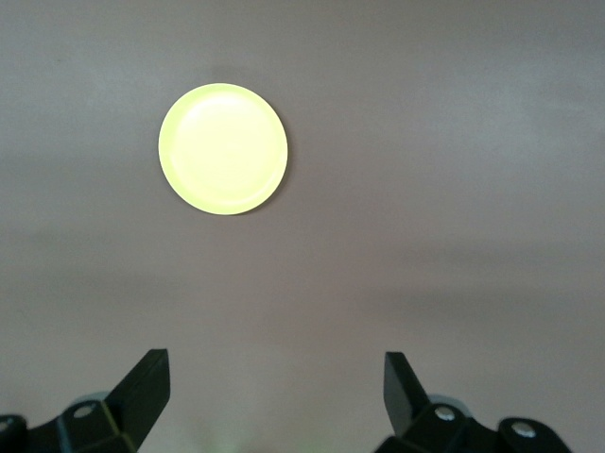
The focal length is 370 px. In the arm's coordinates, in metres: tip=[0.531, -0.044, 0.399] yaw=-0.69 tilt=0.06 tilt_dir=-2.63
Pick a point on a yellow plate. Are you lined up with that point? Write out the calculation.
Yellow plate: at (223, 145)
Going straight down, the gripper lands at: (300, 222)
Error right in the image ≈ -0.110 m
Error up in the image ≈ 0.116 m
Image right, in the arm's axes = (cos(yaw), sin(yaw)) = (cos(-0.69), sin(-0.69)) = (0.771, -0.637)
Image up, in the arm's axes = (-sin(yaw), cos(yaw)) = (0.637, 0.771)
Move = error right × image right + error up × image up = -0.110 × (0.771, -0.637) + 0.116 × (0.637, 0.771) = (-0.011, 0.160) m
New position = tip + move = (0.531, -0.044) + (-0.011, 0.160) = (0.520, 0.116) m
Distance to move = √((-0.011)² + 0.160²) = 0.160 m
Lined up (within 0.02 m)? 0.160 ≥ 0.02, so no
